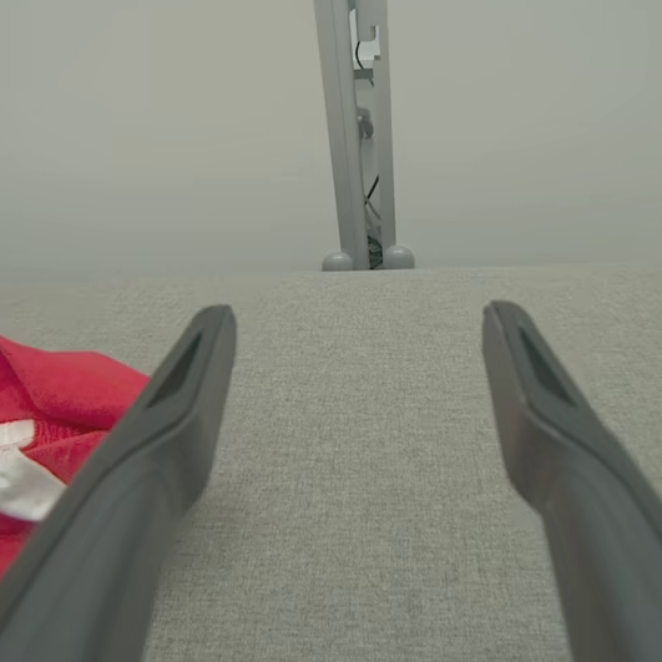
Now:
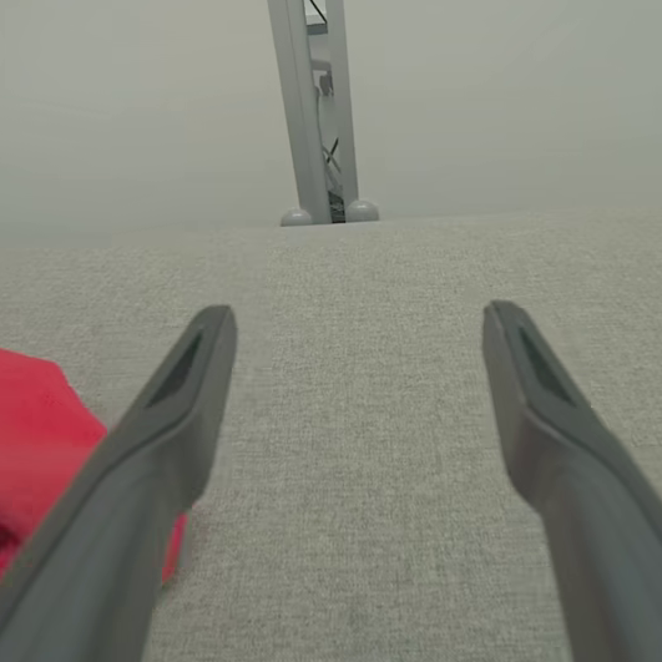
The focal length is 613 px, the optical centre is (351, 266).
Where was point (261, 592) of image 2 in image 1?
[333, 584]
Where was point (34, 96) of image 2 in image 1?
[103, 141]
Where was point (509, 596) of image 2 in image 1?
[540, 596]
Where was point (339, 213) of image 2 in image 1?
[377, 257]
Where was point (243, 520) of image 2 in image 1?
[315, 525]
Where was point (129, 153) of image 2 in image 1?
[185, 194]
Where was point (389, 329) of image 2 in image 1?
[434, 368]
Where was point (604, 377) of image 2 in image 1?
[623, 417]
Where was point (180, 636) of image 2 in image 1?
[267, 616]
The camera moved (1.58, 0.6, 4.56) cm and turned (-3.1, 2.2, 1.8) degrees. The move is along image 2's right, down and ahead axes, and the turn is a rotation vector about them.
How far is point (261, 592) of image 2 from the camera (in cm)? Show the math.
Same point in image 1: (333, 584)
Lens distortion: small
Corrected for the turn = (333, 584) rotated by (3.1, -2.2, -1.8) degrees = (319, 544)
Parallax in x = 319 − 261 = 58 px
Pixels from centre = 319 − 351 = -32 px
Depth = (focal length × move right − pixels from centre × move ahead) ÷ parallax = (613 × 1.58 − (-32) × 4.56) ÷ 58 = (968.54 − (-145.92)) ÷ 58 = 1114.46 ÷ 58 = 19.2 cm
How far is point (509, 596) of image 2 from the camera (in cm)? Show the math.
Same point in image 1: (540, 596)
Lens distortion: small
Corrected for the turn = (540, 596) rotated by (3.1, -2.2, -1.8) degrees = (519, 546)
Parallax in y = 546 − 596 = -50 px
Pixels from centre = 546 − 266 = 280 px
Depth = (focal length × move down − pixels from centre × move ahead) ÷ parallax = (613 × 0.6 − 280 × 4.56) ÷ (-50) = (367.8 − 1276.8) ÷ (-50) = -909 ÷ (-50) = 18.2 cm
